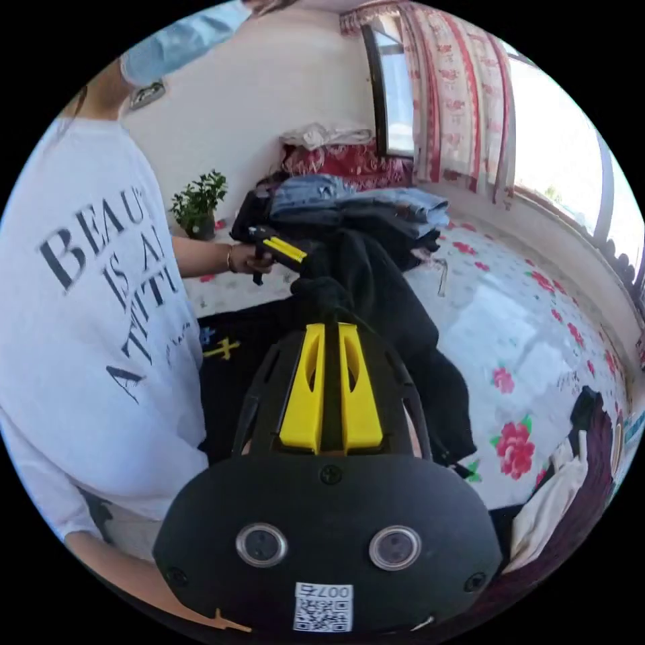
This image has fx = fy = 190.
Q: Check which of the spot at [282, 289] and the spot at [463, 195] is farther from the camera.
A: The spot at [463, 195].
Q: Quick one: how much further out is the spot at [301, 166] than the spot at [304, 219]?
A: Roughly 37.0 centimeters.
Q: camera to the spot at [408, 182] distance pls
A: Roughly 132.9 centimeters.
Q: Measure the spot at [209, 333] to the spot at [304, 219], straight line.
A: Roughly 54.7 centimeters.
